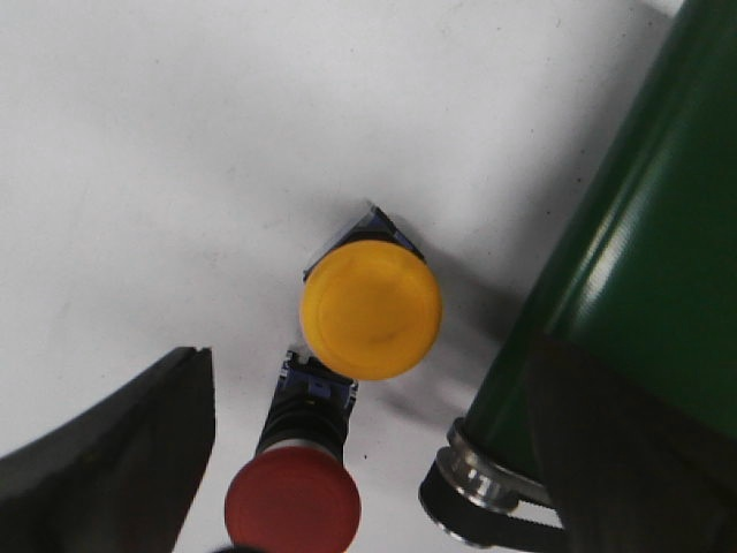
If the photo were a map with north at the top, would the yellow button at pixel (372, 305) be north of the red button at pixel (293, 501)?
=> yes
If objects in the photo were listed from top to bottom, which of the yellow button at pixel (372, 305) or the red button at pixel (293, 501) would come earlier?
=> the yellow button
